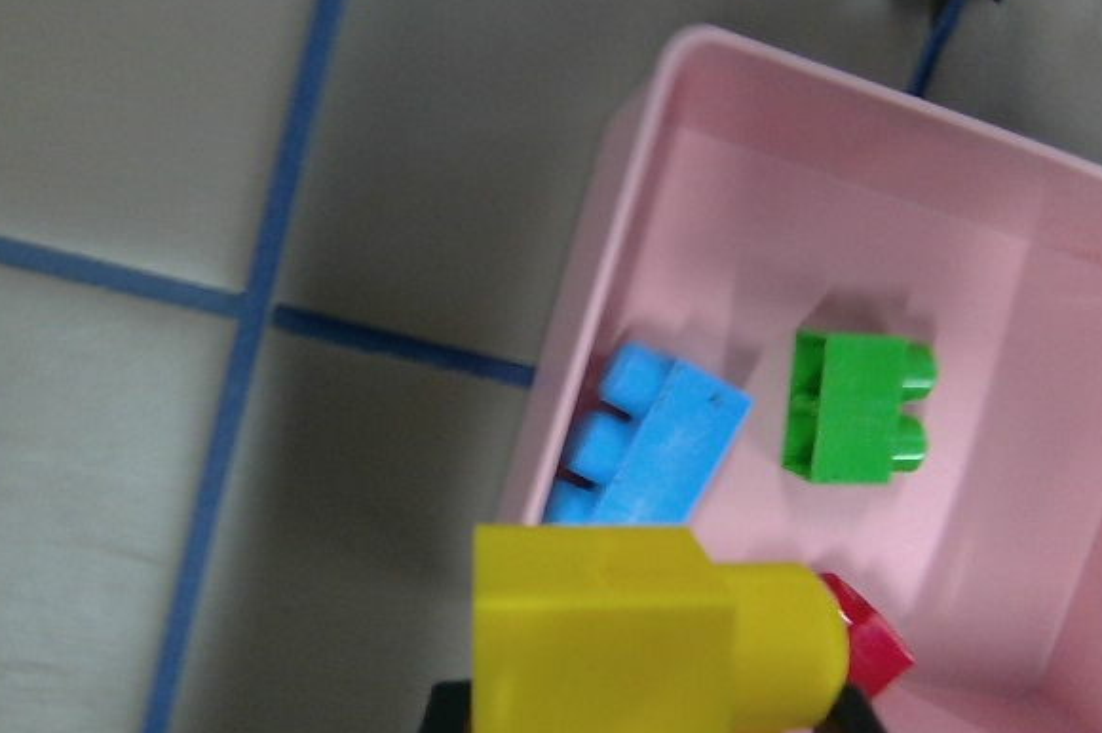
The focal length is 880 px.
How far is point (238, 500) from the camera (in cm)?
36.0
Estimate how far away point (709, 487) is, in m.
0.40
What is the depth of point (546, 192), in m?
0.36
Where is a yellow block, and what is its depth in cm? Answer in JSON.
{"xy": [603, 623], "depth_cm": 12.3}
